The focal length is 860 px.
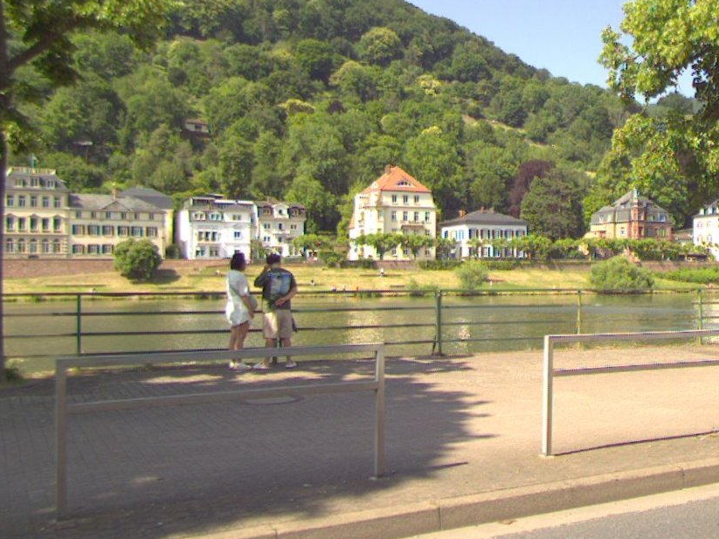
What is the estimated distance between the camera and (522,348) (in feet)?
47.8

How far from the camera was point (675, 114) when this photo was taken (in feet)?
50.9

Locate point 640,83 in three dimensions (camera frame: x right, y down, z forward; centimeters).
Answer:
(519, -329, 1521)

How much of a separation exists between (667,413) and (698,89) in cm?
956

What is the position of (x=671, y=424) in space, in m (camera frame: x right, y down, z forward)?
(2.87, 1.37, 7.60)

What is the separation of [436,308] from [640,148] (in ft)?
17.7

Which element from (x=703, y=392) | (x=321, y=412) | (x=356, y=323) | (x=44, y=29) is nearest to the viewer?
(x=321, y=412)

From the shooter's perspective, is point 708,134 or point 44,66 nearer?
point 44,66

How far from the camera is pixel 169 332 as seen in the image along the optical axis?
41.7ft

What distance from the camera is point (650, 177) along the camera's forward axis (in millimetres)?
15807

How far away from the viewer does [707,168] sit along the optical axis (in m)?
14.1

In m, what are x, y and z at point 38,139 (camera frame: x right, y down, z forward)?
(-3.62, -1.45, 10.54)

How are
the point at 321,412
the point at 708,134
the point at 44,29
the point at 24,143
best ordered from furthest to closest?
the point at 708,134
the point at 44,29
the point at 24,143
the point at 321,412

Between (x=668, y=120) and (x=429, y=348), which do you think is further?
(x=668, y=120)

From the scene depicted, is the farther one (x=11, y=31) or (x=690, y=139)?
(x=690, y=139)

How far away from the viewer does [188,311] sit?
12.8 meters

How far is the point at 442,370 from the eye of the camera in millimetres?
11609

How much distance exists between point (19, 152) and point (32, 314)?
2.11 meters

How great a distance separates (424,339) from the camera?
1398 centimetres

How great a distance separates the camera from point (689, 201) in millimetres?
16363

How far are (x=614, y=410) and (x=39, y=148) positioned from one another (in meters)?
7.16

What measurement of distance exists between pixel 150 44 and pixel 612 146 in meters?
9.23

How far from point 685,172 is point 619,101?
6.53 ft
